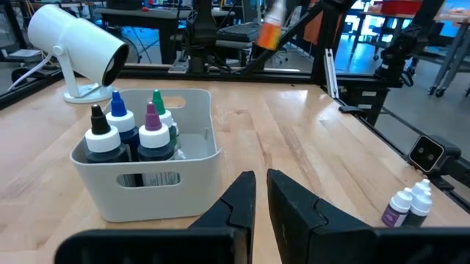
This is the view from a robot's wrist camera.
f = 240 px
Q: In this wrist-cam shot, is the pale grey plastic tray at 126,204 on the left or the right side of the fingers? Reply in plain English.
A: My answer: left.
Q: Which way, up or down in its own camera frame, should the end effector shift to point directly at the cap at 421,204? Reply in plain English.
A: Move the hand down.
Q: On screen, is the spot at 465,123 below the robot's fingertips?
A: No.
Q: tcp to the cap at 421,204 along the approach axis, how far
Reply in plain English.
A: About 11.6 cm along the axis.
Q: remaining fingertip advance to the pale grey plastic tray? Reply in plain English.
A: Close to 10.5 cm.
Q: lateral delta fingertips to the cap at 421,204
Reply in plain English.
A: 18.8 cm to the right to line up with the cap at 421,204.
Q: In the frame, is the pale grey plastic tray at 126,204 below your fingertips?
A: Yes.
